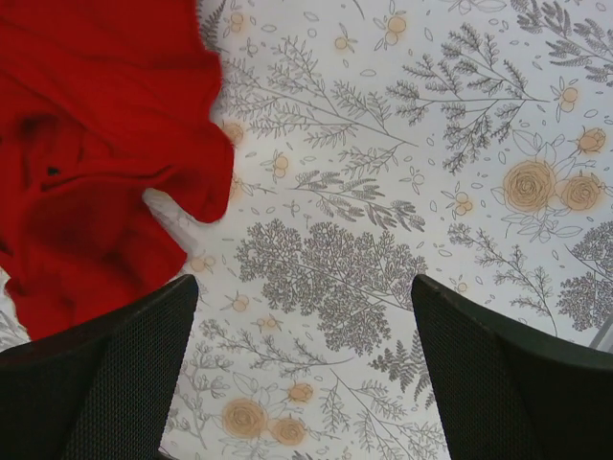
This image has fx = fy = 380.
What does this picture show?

A crumpled red cloth lies on a white surface printed with leaves and flowers, with two dark gripper fingers at the bottom.

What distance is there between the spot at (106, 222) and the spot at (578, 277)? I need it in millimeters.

374 millimetres

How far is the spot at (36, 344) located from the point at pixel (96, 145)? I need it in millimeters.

251 millimetres

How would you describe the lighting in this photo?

Rather dim and soft

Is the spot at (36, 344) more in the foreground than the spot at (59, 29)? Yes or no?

Yes

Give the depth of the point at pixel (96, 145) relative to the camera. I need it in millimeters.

287 millimetres

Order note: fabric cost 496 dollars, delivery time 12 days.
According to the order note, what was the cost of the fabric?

496 dollars

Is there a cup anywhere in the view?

No, there is no cup in view.

